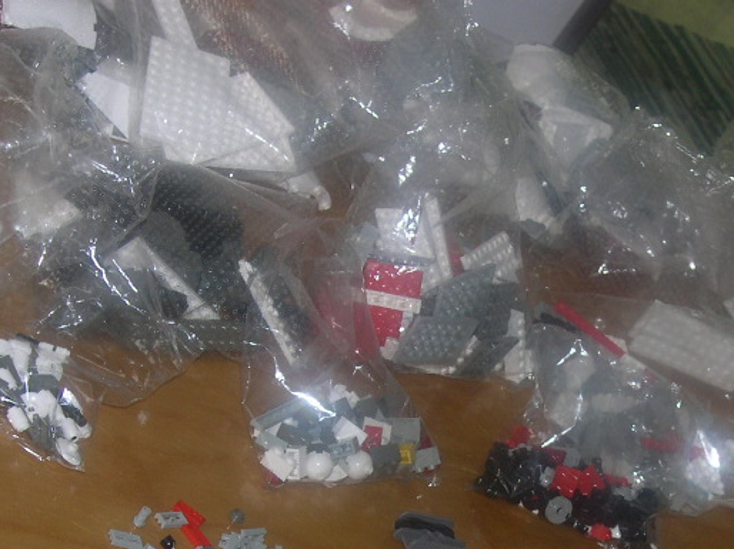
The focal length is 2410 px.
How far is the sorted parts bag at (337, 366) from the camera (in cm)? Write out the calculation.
Edges: (249, 255), (364, 482)
Actual size ≈ 13.8 cm
Size in the image = √((364 - 249)² + (482 - 255)²) = 254 px
Depth = focal length · actual size / size in the image = 2410 · 13.8 / 254 = 130.9 cm
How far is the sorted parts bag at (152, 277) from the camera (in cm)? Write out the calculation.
Edges: (212, 170), (107, 401)
Actual size ≈ 13.3 cm
Size in the image = √((212 - 107)² + (401 - 170)²) = 254 px
Depth = focal length · actual size / size in the image = 2410 · 13.3 / 254 = 126.2 cm
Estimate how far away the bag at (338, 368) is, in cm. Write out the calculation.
Edges: (249, 256), (362, 482)
Actual size ≈ 13.7 cm
Size in the image = √((362 - 249)² + (482 - 256)²) = 253 px
Depth = focal length · actual size / size in the image = 2410 · 13.7 / 253 = 130.5 cm
